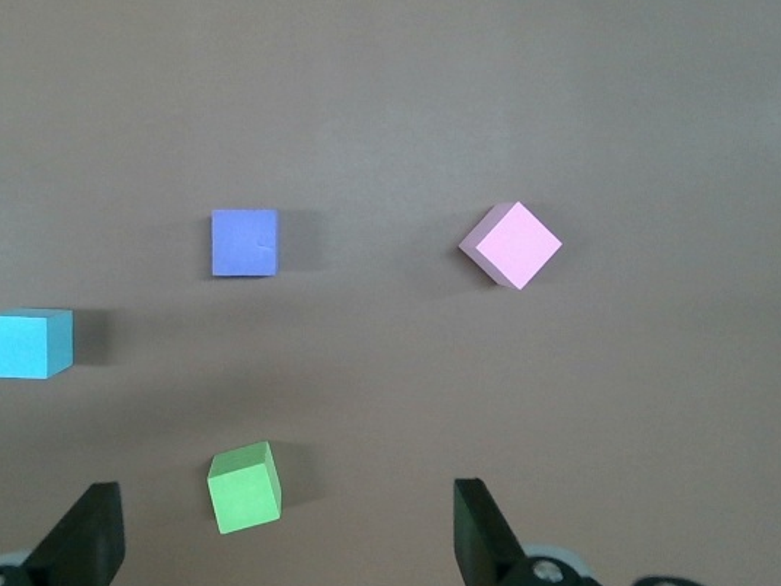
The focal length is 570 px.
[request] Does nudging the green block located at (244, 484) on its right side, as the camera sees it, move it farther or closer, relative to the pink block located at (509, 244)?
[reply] Farther.
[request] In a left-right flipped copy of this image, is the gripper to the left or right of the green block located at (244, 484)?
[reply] Left.
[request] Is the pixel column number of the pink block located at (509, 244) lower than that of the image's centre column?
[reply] No.
